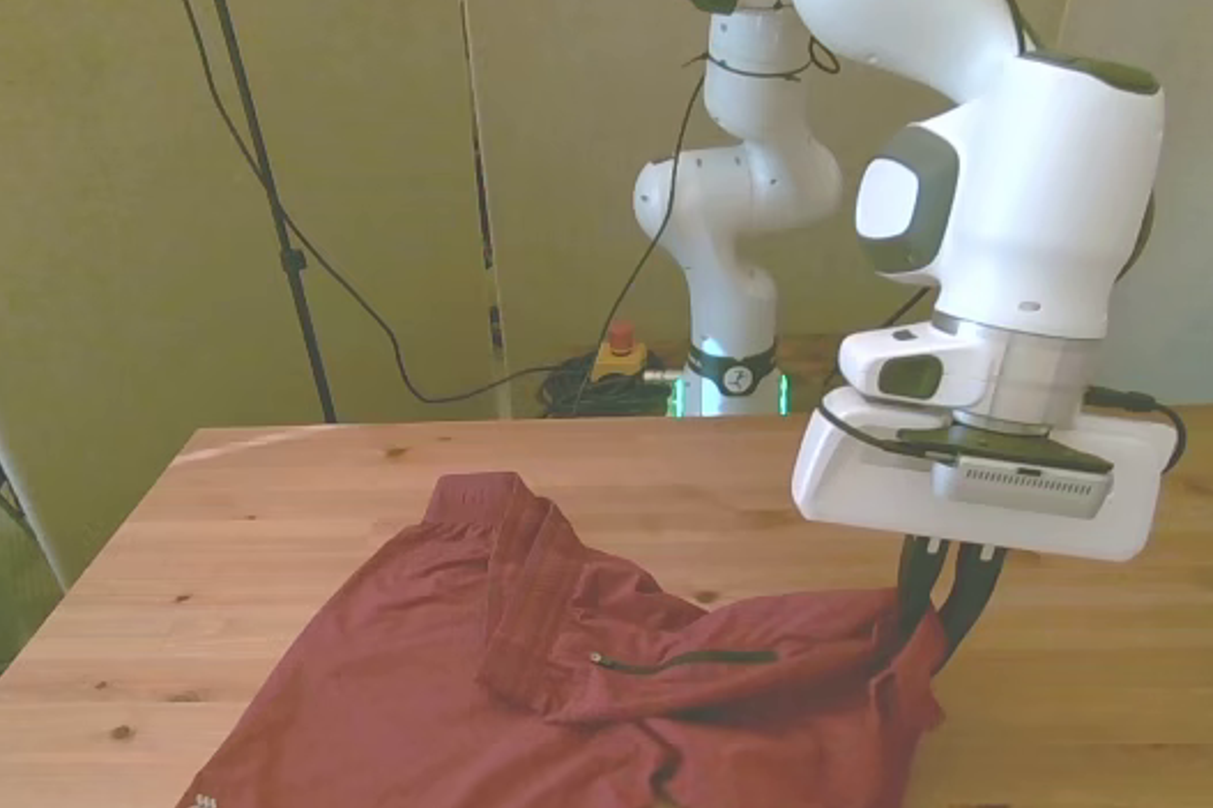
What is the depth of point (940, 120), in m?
0.49
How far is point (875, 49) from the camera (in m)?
0.63
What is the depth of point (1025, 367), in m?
0.44
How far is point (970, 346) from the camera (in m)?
0.45
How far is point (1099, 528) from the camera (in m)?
0.49
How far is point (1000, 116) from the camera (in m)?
0.43
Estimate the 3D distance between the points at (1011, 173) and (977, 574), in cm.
22.0
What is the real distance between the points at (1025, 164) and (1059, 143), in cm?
1.6
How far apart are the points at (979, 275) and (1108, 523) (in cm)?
16.0
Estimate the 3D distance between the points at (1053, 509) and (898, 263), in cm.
16.1
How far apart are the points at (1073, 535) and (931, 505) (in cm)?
8.0
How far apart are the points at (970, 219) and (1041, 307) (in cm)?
5.7
